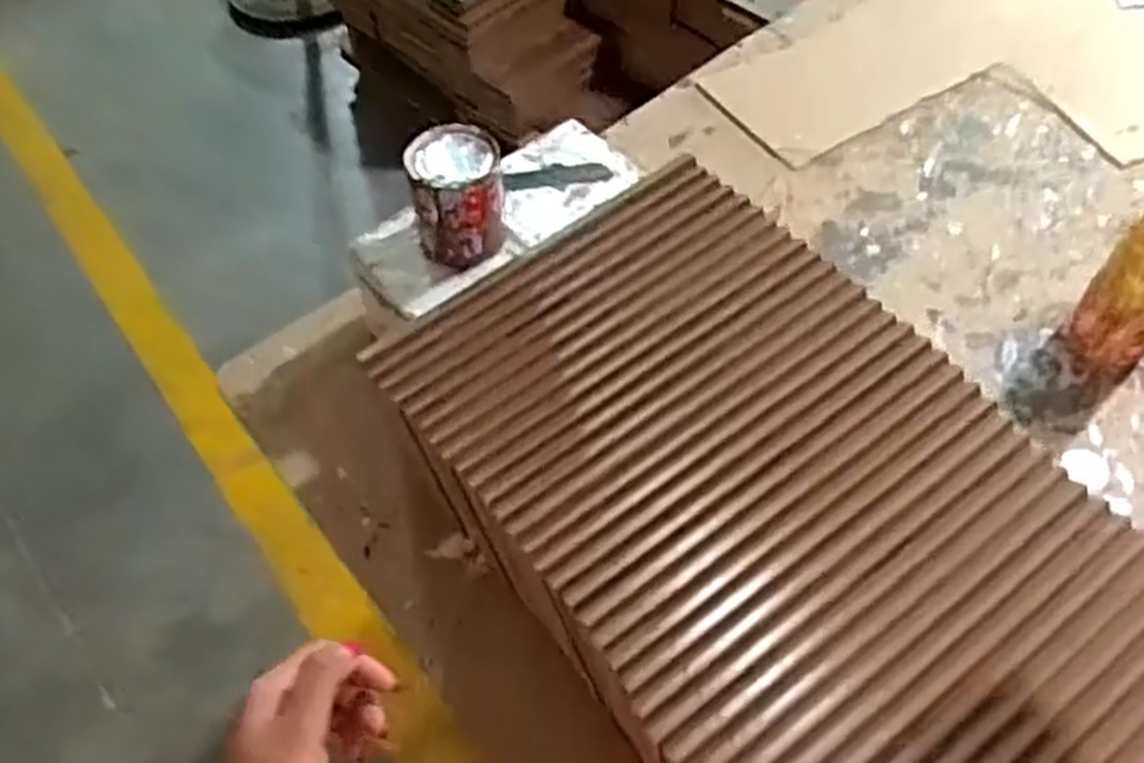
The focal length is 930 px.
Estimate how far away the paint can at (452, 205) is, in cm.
65.2
